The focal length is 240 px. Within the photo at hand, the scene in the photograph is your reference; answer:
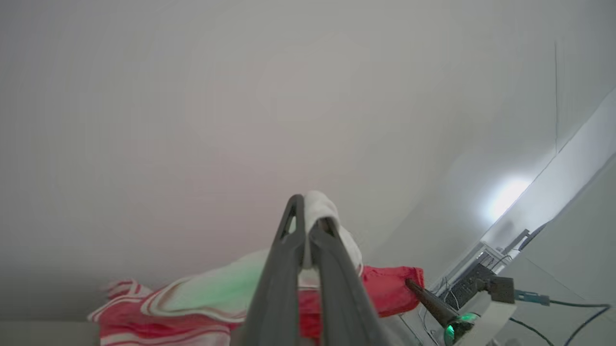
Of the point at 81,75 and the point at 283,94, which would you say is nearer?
the point at 81,75

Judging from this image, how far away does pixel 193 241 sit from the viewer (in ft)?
1.245

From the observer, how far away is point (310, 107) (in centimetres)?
35.7

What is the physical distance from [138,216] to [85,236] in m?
0.069

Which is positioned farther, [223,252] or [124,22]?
[223,252]

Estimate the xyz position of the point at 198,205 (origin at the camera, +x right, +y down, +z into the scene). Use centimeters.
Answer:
(-16.2, 6.4, 35.5)

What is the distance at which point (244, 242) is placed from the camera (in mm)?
426

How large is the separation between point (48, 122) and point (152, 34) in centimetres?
14.3

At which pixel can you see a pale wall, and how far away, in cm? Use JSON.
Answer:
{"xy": [241, 95], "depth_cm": 30.8}

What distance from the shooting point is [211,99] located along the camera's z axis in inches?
11.60

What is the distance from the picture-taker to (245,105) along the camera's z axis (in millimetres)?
315

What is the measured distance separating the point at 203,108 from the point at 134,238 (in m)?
0.217

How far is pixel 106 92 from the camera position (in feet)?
0.814

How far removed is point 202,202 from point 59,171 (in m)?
0.165

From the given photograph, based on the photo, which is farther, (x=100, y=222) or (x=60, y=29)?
(x=100, y=222)

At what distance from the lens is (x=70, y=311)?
339 mm

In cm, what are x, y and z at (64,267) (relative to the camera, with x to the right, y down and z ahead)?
(-33.4, 14.4, 31.0)

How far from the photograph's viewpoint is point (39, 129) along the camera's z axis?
23.7 cm
